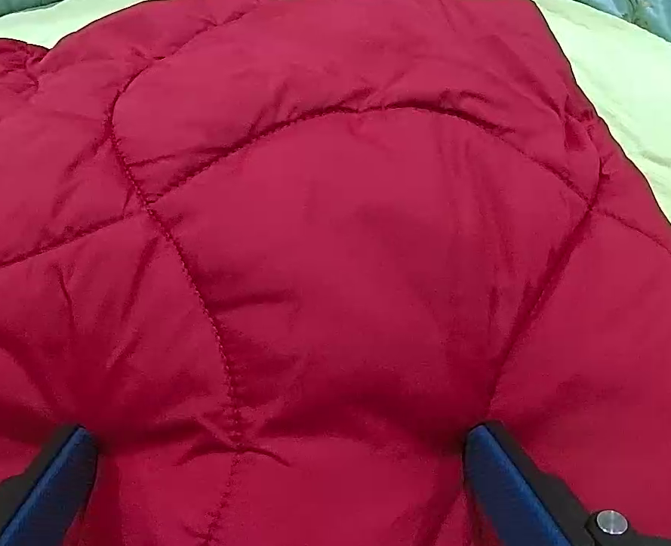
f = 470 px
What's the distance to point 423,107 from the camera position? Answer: About 13.9 cm.
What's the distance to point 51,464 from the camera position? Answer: About 7.6 cm.
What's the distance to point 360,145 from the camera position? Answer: About 12.3 cm.
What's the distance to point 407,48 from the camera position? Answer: About 15.5 cm.
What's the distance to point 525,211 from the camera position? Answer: About 11.9 cm.
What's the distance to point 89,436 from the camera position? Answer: About 8.9 cm.
